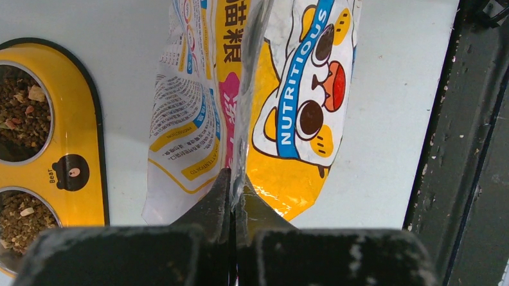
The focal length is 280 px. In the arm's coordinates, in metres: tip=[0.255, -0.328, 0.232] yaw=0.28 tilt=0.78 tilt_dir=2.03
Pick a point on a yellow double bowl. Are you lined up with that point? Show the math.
Yellow double bowl: at (4, 170)
Going straight down, the gripper lands at: (263, 136)
Error right in the image ≈ -0.355 m
Error up in the image ≈ -0.050 m
Image right, in the arm's axes = (cos(yaw), sin(yaw)) = (cos(0.28), sin(0.28)) = (0.961, 0.276)
Image up, in the arm's axes = (-sin(yaw), cos(yaw)) = (-0.276, 0.961)
Move = error right × image right + error up × image up = -0.355 × (0.961, 0.276) + (-0.050) × (-0.276, 0.961) = (-0.327, -0.146) m
Target = tip + move = (0.255, -0.328) + (-0.327, -0.146) = (-0.072, -0.474) m
Distance to move = √((-0.327)² + (-0.146)²) = 0.358 m
Lined up (within 0.02 m)? 0.358 ≥ 0.02, so no
